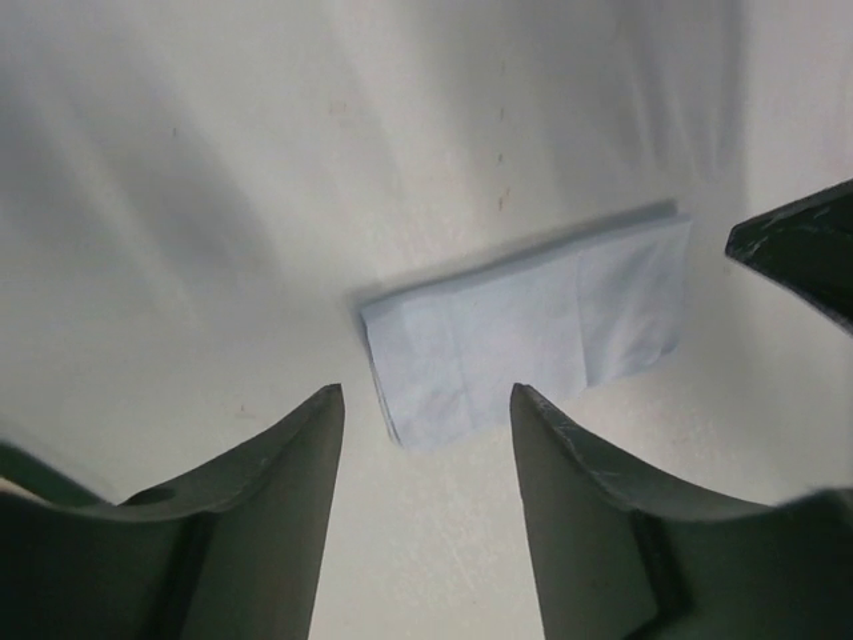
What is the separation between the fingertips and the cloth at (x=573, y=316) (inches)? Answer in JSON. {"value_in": 3.6}
